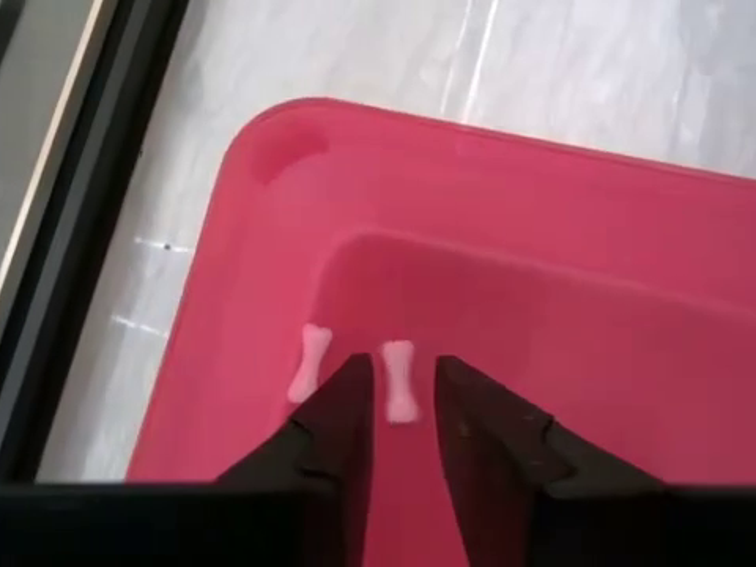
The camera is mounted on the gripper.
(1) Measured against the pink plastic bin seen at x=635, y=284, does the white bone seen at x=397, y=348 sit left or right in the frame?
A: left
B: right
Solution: A
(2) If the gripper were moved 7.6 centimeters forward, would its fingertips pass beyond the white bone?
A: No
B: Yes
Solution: B
